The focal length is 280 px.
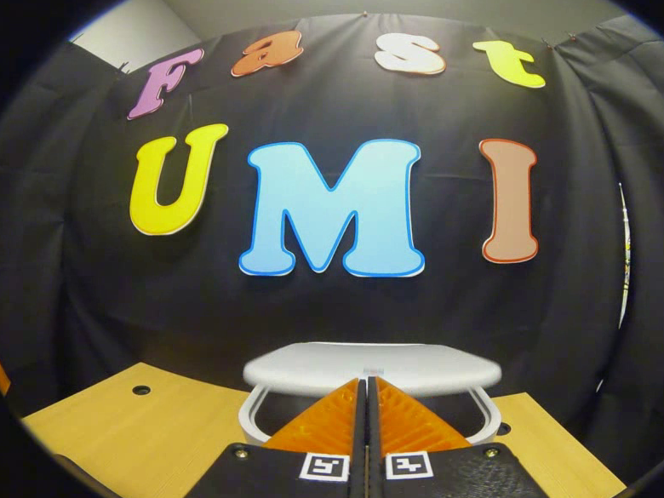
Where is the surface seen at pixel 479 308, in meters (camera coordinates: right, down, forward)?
(0.304, 0.139, 0.491)

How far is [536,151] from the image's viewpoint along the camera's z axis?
45.6 cm

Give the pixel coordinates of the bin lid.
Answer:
(372,367)

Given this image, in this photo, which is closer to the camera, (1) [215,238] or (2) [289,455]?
(2) [289,455]

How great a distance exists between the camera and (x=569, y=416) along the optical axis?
39.2 centimetres

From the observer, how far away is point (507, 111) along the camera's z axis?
467mm

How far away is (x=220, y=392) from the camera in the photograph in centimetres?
57.0

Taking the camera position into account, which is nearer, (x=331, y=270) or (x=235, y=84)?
(x=331, y=270)

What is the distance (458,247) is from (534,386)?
49.7cm

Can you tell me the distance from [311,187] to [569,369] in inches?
31.36

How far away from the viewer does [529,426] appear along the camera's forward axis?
1.122 feet

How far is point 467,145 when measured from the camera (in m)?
0.475

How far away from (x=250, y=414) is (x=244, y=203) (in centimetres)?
45.6

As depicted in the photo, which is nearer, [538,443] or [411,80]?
[538,443]

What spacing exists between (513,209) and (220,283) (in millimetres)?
640

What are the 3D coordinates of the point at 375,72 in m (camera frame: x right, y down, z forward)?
(0.085, -0.484, 0.519)

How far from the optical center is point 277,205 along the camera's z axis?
50.9 cm

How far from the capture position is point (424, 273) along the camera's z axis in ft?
1.590
